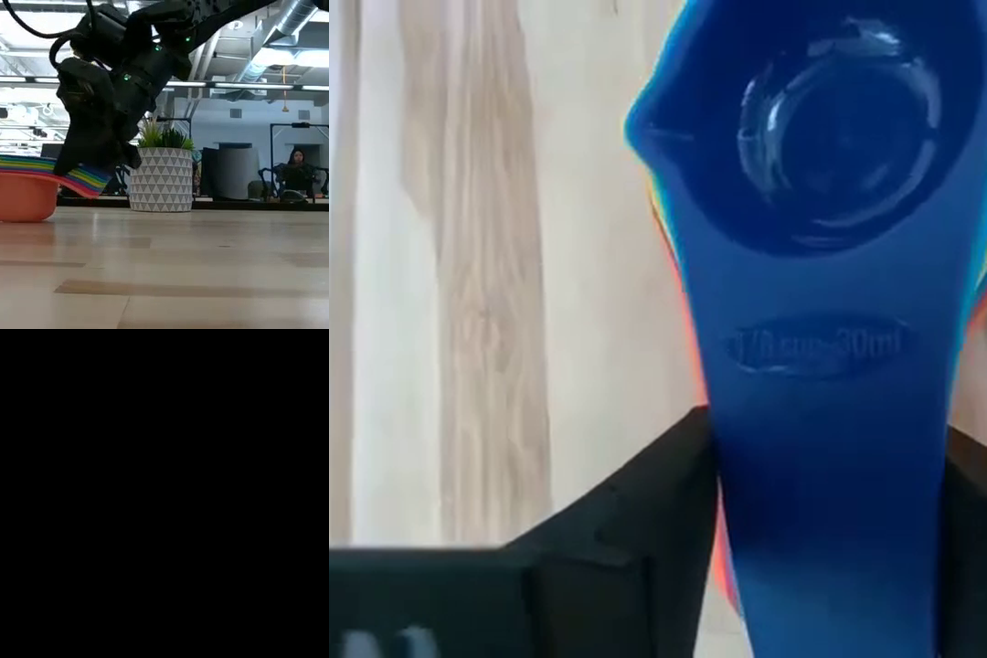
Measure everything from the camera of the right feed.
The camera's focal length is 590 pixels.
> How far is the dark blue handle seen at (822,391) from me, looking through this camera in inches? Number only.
3.3
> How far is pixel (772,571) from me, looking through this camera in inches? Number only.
3.7
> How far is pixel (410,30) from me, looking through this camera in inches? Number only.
10.2
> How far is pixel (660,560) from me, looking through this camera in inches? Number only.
2.8
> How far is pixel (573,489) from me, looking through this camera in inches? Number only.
7.3
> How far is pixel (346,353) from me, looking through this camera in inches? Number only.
9.7
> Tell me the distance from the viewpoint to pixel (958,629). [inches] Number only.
3.0
